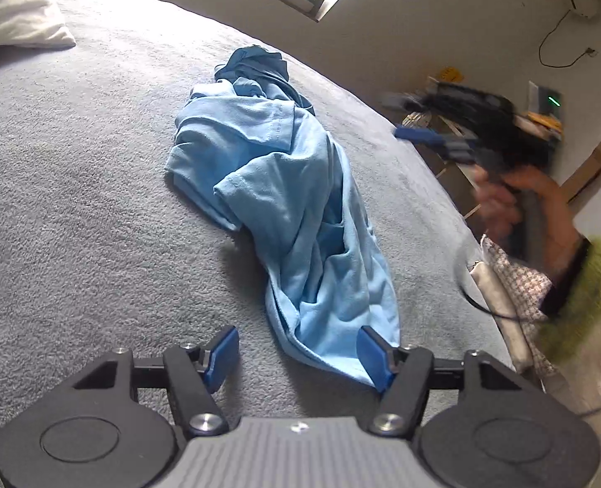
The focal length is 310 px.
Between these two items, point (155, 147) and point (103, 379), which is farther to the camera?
point (155, 147)

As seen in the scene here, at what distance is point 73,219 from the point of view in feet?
0.444

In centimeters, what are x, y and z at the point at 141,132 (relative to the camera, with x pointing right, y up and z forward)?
(-12.5, 8.9, 20.9)

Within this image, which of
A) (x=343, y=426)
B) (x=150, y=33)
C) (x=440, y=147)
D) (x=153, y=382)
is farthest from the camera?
(x=150, y=33)

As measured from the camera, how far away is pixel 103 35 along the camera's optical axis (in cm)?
27.1

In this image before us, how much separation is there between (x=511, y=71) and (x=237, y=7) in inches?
64.27

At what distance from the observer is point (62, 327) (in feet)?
0.338

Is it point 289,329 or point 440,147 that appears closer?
point 289,329

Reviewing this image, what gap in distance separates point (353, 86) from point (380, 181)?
128.4 centimetres

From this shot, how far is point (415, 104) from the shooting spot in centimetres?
26.3

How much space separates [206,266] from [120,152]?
106 mm

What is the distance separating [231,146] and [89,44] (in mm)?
268

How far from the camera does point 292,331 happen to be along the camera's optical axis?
15.4 centimetres

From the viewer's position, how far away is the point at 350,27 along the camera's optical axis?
1.253 meters

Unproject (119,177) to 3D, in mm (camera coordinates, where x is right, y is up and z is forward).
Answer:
(-117, 44, 172)

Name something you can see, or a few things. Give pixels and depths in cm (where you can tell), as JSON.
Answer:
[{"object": "light blue shirt", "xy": [291, 208]}, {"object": "grey bed cover", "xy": [67, 225], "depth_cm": 13.1}]

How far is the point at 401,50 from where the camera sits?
4.434 ft

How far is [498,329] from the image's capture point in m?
0.452
